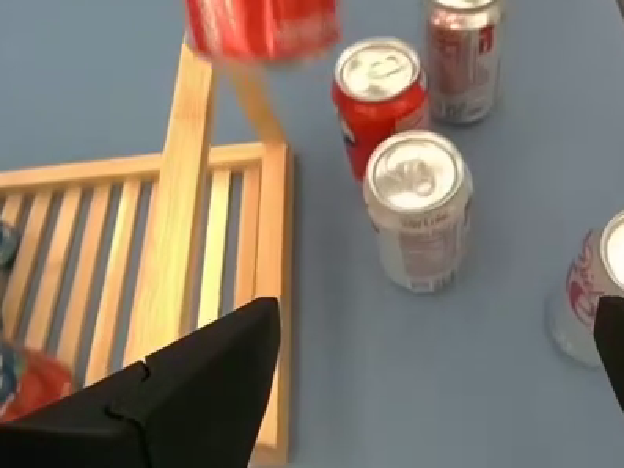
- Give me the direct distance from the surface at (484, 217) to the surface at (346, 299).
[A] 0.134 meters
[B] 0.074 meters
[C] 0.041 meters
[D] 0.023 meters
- A
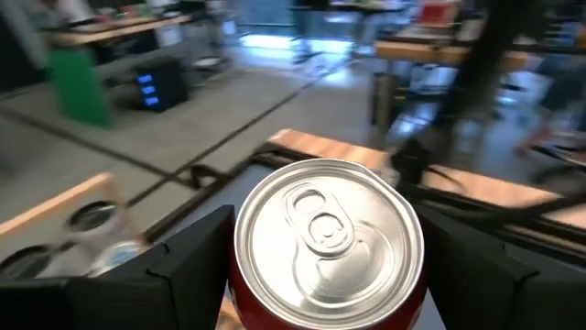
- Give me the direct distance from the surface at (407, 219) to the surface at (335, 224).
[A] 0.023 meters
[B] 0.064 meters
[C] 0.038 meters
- A
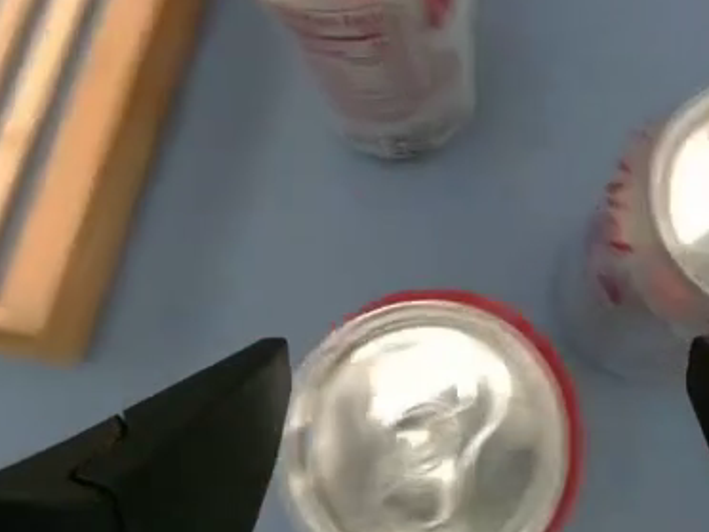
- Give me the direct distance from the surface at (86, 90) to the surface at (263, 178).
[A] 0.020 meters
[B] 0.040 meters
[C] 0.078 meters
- C
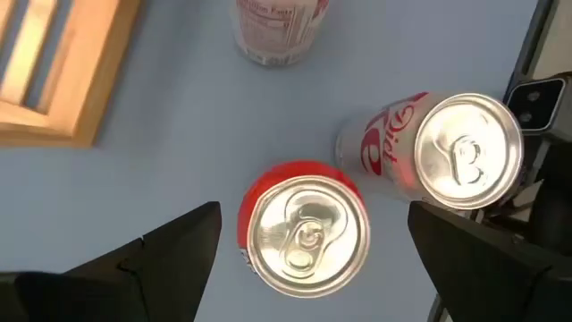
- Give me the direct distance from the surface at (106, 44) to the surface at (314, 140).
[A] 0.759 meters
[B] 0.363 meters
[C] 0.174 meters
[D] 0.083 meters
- C
